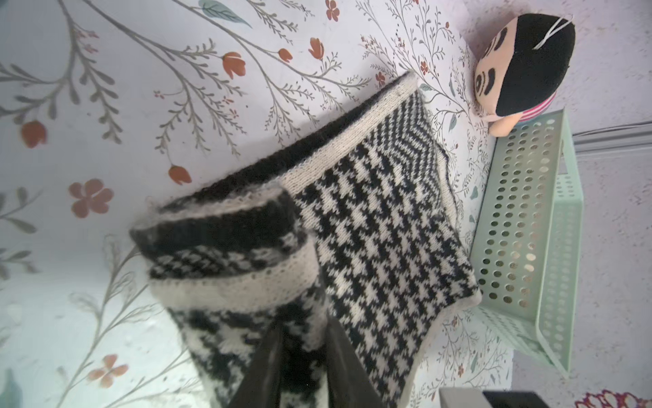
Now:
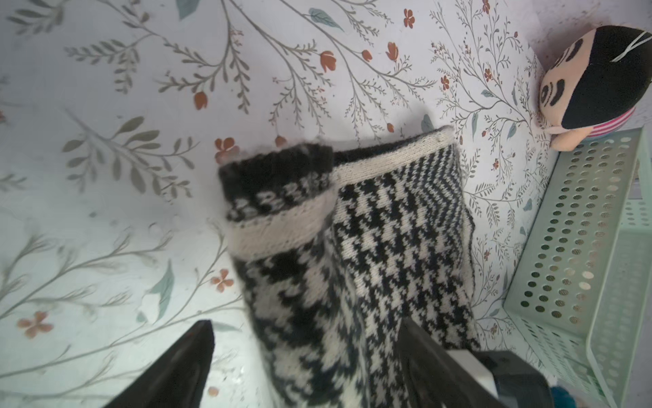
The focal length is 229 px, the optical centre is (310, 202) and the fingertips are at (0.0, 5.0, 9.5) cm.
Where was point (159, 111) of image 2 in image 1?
out of view
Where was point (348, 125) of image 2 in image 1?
[271, 139]
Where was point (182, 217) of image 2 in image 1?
[24, 303]
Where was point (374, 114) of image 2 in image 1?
[302, 123]
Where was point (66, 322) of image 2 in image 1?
out of view
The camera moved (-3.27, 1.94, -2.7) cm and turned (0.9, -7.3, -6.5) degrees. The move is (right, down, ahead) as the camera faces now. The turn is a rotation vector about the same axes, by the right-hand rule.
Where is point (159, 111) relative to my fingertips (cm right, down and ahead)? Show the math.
In image 1: out of view, so can't triangulate
Depth: about 12.6 cm
Right of the camera: about -8.3 cm
Down from the camera: about -4.7 cm
Offset = (right, down, depth) - fingertips = (-8.3, -4.7, 12.6) - (0.0, 5.0, 9.5) = (-8.3, -9.7, 3.1) cm
Between the fingers? no
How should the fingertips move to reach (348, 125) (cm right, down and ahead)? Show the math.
In image 1: (271, 139)
Lens distortion: small
Without the rotation = (271, 139) rotated by (-0.9, 7.3, 6.5) degrees = (308, 141)
Shift in x = 308 - 348 = -40 px
Pixels from centre = 308 - 310 = -2 px
Depth = (focal length * move right - pixels from centre * move ahead) / shift = (229 * (-3.27) - (-2) * (-2.7)) / (-40) = (-748.83 - 5.4) / (-40) = -754.23 / (-40) = 18.9 cm
Right of the camera: about 3.2 cm
Down from the camera: about -6.0 cm
Offset = (right, down, depth) - fingertips = (3.2, -6.0, 18.9) - (0.0, 5.0, 9.5) = (3.2, -11.0, 9.4) cm
Between the fingers? no
